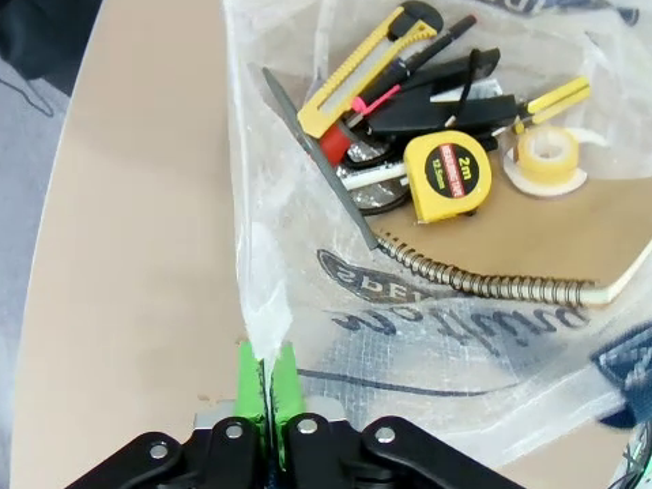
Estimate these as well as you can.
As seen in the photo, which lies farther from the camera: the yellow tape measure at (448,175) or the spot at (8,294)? The spot at (8,294).
